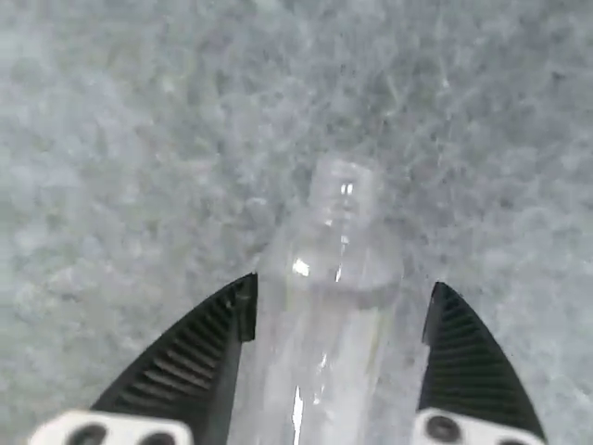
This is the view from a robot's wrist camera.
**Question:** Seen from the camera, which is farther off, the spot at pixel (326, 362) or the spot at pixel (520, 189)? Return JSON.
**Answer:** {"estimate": "spot at pixel (326, 362)"}

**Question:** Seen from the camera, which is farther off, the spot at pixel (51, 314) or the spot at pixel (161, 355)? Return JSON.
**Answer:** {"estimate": "spot at pixel (51, 314)"}

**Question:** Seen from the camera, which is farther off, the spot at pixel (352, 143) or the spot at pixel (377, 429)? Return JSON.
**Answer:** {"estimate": "spot at pixel (377, 429)"}

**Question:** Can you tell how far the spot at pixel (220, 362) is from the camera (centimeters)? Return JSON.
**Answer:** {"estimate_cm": 9.7}

